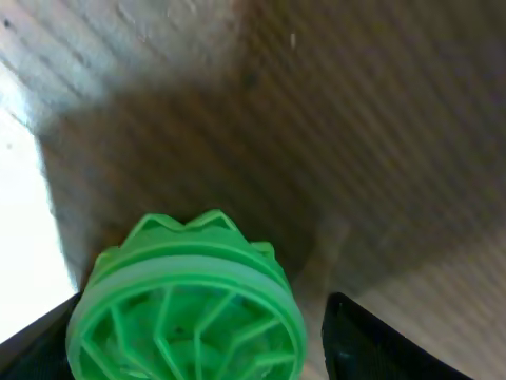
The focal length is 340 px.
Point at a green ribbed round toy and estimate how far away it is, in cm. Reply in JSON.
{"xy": [182, 285], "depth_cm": 6.5}
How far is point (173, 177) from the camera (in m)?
0.079
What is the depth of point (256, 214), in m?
0.085
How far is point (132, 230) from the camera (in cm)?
8.2
